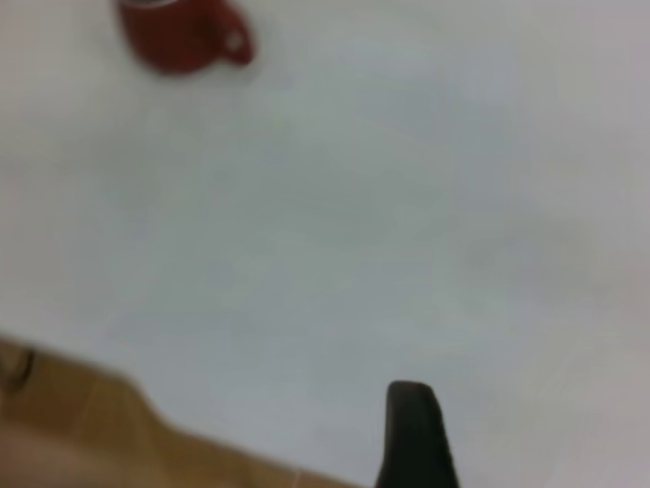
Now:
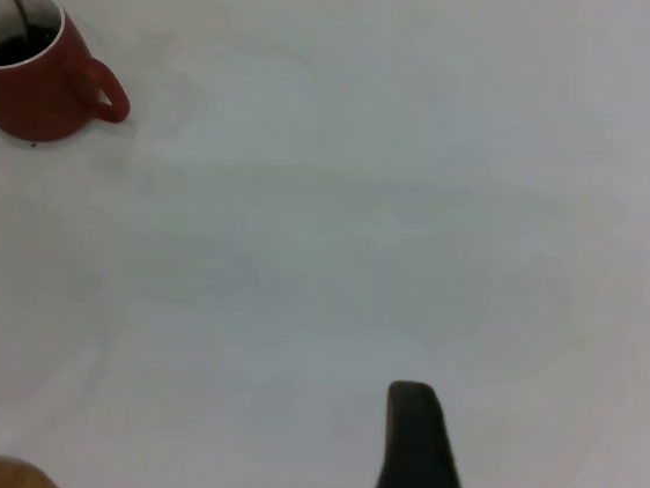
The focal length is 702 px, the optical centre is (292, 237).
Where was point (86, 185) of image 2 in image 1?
[204, 122]
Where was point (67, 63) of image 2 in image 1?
[203, 6]
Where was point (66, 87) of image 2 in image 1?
[200, 27]
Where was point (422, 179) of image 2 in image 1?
[525, 170]
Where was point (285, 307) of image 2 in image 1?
[369, 271]
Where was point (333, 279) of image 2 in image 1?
[420, 253]
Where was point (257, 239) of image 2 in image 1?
[354, 202]
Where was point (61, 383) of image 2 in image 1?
[160, 303]
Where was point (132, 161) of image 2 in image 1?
[249, 105]
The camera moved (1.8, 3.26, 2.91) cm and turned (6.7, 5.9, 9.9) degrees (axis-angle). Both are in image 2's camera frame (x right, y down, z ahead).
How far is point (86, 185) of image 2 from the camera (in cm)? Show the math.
In image 1: (204, 122)
Lens distortion: small
With the camera's turn undone = (204, 122) rotated by (-6.7, -5.9, -9.9) degrees = (119, 227)
Disparity in y = 227 - 185 = 42 px
Pixels from centre = 227 - 237 = -10 px
Depth = (focal length × move down - pixels from centre × move ahead) / disparity = (702 × 3.26 - (-10) × 2.91) / 42 = (2288.52 - (-29.1)) / 42 = 2317.62 / 42 = 55.2 cm
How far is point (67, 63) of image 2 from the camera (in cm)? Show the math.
In image 1: (203, 6)
Lens distortion: small
With the camera's turn undone = (203, 6) rotated by (-6.7, -5.9, -9.9) degrees = (101, 114)
Disparity in y = 114 - 63 = 51 px
Pixels from centre = 114 - 237 = -123 px
Depth = (focal length × move down - pixels from centre × move ahead) / disparity = (702 × 3.26 - (-123) × 2.91) / 51 = (2288.52 - (-357.93)) / 51 = 2646.45 / 51 = 51.9 cm
